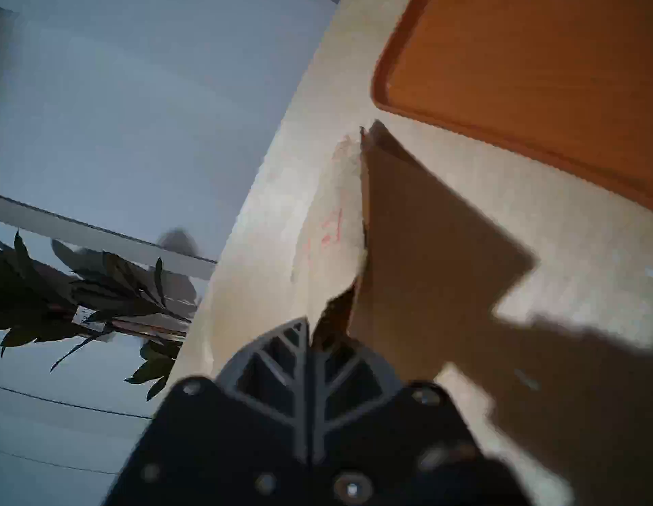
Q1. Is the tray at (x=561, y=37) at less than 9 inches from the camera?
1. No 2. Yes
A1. 2

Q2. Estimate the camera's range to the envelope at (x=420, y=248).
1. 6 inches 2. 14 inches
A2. 1

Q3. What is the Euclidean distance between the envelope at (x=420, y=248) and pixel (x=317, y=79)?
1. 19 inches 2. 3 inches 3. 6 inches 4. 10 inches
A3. 4

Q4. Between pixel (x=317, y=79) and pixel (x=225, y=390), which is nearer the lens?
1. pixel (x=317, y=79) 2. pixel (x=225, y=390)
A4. 2

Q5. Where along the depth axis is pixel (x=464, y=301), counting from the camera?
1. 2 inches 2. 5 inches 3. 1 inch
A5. 2

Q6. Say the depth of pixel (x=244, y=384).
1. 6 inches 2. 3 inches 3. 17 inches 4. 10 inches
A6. 2

